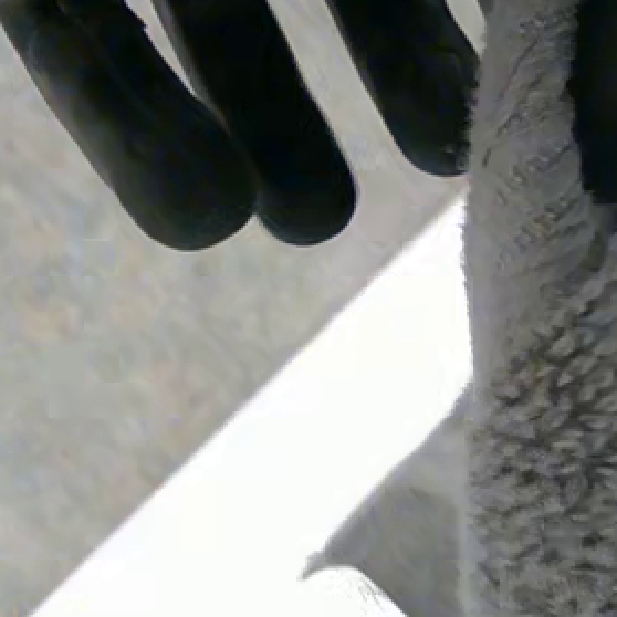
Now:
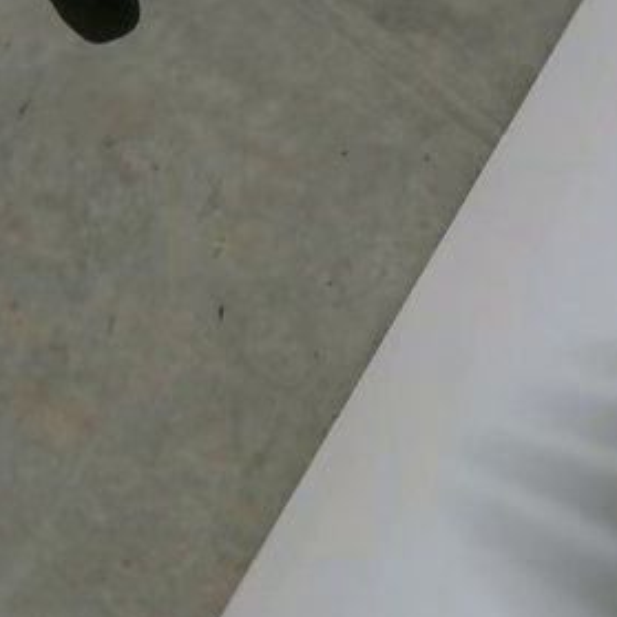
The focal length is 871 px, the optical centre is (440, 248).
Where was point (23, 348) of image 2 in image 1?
[34, 261]
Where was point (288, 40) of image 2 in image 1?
[314, 74]
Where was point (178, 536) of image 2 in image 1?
[112, 445]
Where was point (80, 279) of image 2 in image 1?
[94, 219]
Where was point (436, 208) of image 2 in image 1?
[395, 240]
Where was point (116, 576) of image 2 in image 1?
[54, 462]
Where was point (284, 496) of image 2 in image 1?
[206, 437]
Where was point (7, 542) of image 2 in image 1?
out of view
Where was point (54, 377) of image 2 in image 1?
[51, 290]
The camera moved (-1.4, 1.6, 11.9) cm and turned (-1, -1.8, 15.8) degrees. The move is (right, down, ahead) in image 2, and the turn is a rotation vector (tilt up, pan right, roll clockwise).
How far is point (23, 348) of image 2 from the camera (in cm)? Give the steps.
In image 1: (34, 261)
Lens distortion: small
Without the rotation = (34, 261) rotated by (1, 1.8, -15.8) degrees = (83, 351)
Shift in x = 83 - 23 = 60 px
Pixels from centre = 83 - 440 = -357 px
Depth = (focal length * move right - pixels from centre * move ahead) / shift = (871 * (-1.4) - (-357) * 11.9) / 60 = (-1219.4 - (-4248.3)) / 60 = 3028.9 / 60 = 50.5 cm
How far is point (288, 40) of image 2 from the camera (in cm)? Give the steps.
In image 1: (314, 74)
Lens distortion: small
Without the rotation = (314, 74) rotated by (1, 1.8, -15.8) degrees = (297, 96)
Shift in y = 96 - 40 = 56 px
Pixels from centre = 96 - 248 = -152 px
Depth = (focal length * move down - pixels from centre * move ahead) / shift = (871 * 1.6 - (-152) * 11.9) / 56 = (1393.6 - (-1808.8)) / 56 = 3202.4 / 56 = 57.2 cm
